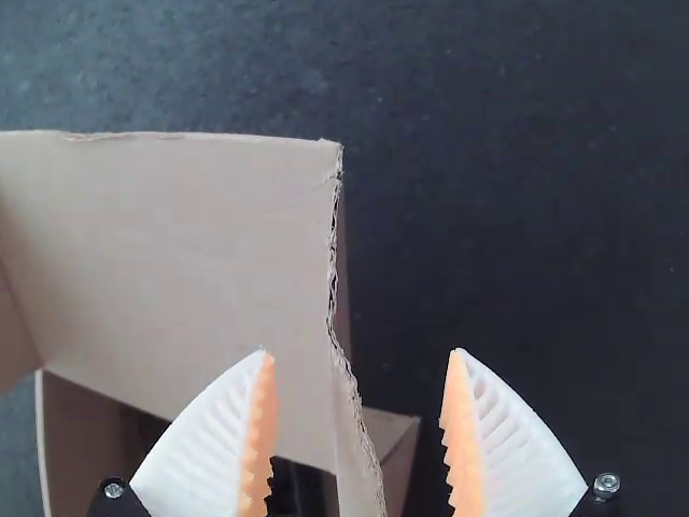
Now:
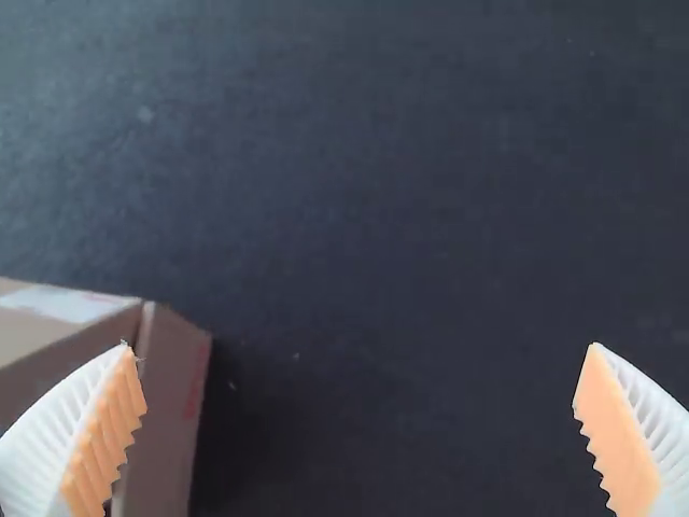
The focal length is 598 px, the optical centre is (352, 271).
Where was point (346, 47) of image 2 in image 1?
[609, 25]
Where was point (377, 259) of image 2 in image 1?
[638, 352]
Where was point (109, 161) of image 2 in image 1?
hidden
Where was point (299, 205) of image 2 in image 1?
[554, 264]
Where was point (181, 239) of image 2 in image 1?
[388, 287]
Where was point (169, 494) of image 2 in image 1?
out of view
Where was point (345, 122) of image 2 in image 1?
[614, 146]
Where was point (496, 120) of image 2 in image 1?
out of view
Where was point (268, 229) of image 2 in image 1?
[511, 293]
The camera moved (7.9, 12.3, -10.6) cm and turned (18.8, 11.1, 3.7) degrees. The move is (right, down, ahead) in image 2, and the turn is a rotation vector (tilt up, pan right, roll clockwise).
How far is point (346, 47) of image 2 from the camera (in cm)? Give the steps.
In image 1: (609, 25)
Lens distortion: too large to triangulate
Estimated depth ≈ 41.1 cm
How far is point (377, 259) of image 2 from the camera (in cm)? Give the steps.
In image 1: (638, 352)
Lens distortion: too large to triangulate
Estimated depth ≈ 35.6 cm
